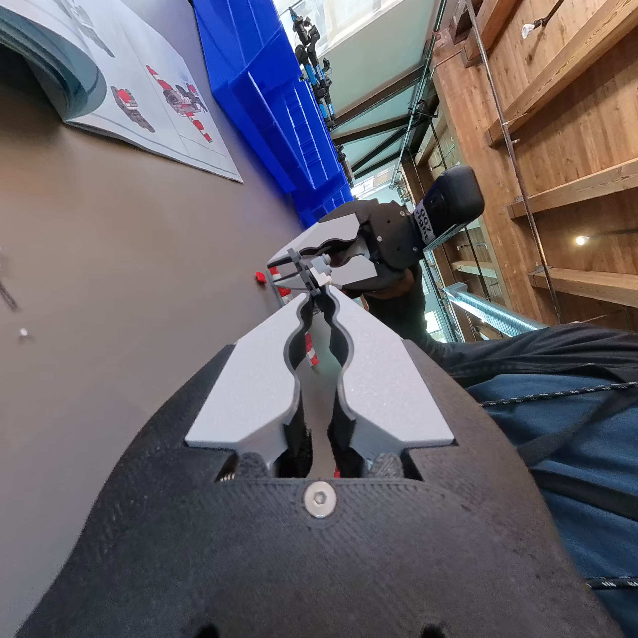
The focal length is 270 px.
Give me the depth of pixel 622,112.
2.51 meters
Tell me the distance from the viewpoint to pixel 524,59.
3.36 meters
how far away is pixel 125,598 from the camera in this shot
0.04 meters
What's the spatial distance between pixel 125,598 and pixel 468,50?
5.93 meters
Please determine how far apart pixel 407,238 and pixel 248,260 are.
0.16 meters
Out of pixel 248,260 and pixel 468,50, which one is the farther away?
Pixel 468,50
depth from camera for pixel 407,238
0.28 meters
